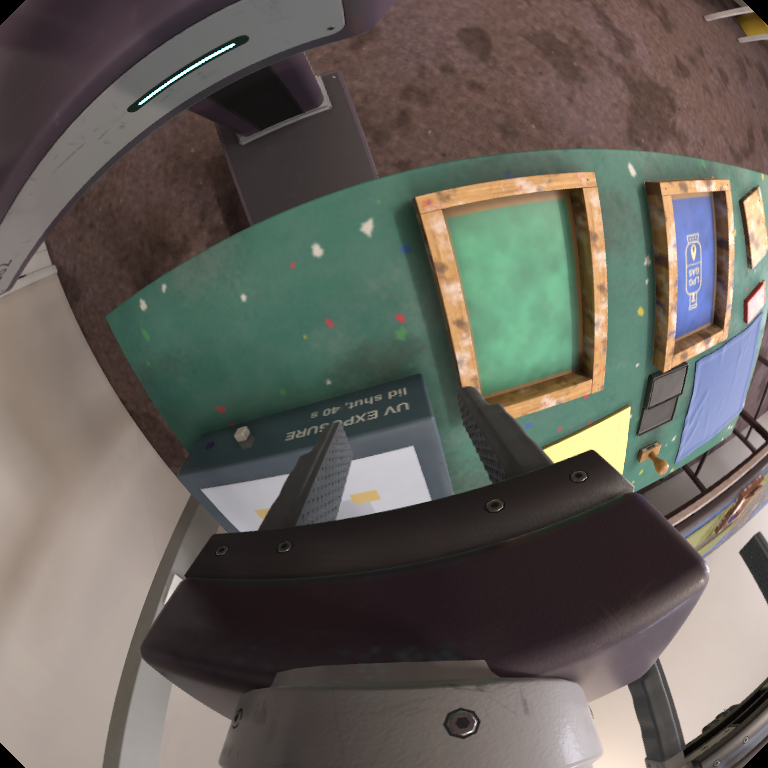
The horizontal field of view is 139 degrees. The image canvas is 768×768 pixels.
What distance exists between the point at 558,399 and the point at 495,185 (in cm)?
29.2

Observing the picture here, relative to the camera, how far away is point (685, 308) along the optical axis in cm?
35.5

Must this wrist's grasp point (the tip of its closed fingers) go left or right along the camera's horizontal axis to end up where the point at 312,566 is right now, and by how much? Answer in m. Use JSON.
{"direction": "left", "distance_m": 0.026}

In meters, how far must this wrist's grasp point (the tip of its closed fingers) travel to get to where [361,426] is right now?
0.17

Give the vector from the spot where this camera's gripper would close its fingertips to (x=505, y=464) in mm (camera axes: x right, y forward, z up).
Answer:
(28, -90, -2)

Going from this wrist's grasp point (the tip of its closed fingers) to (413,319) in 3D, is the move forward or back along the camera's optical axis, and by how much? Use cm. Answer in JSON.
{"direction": "forward", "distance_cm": 18.6}

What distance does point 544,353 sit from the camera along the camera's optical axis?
0.40 metres

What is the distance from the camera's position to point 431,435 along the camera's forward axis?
333 mm

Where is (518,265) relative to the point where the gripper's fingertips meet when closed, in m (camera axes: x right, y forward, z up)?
(0.149, 0.151, 0.164)

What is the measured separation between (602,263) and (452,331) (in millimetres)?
212

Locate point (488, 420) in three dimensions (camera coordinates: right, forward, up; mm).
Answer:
(43, 125, -15)

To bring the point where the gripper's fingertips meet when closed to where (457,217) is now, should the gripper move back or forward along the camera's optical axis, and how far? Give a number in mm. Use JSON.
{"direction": "forward", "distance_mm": 124}

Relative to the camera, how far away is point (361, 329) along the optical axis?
375mm

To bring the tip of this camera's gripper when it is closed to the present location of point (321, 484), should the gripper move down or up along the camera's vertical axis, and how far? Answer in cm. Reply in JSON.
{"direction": "down", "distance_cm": 1.9}

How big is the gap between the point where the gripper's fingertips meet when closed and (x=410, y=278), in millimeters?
216

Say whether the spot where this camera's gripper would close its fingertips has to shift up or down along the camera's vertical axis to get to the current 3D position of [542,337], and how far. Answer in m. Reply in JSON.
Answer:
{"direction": "up", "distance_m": 0.085}

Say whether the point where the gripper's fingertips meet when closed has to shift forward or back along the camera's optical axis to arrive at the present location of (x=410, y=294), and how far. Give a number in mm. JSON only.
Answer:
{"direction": "forward", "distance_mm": 171}

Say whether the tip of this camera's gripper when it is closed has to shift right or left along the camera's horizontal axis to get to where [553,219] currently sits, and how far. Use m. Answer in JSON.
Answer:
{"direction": "right", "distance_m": 0.191}

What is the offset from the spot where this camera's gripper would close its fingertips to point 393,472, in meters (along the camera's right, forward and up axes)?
(0.000, 0.173, -0.079)

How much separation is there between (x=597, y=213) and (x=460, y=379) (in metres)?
0.27
